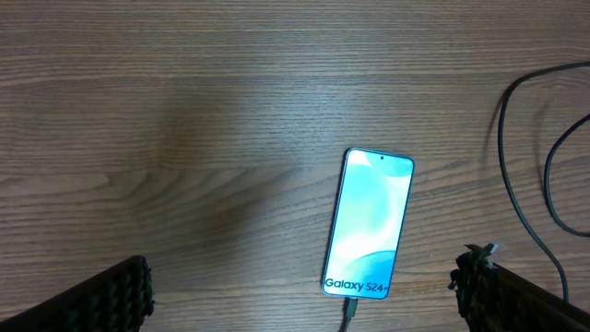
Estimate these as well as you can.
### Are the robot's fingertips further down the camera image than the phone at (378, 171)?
yes

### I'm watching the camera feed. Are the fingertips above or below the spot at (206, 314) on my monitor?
above

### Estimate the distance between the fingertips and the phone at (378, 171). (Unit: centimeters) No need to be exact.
23 centimetres

